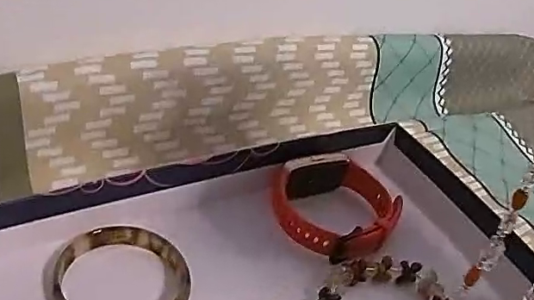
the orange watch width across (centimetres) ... 6.8
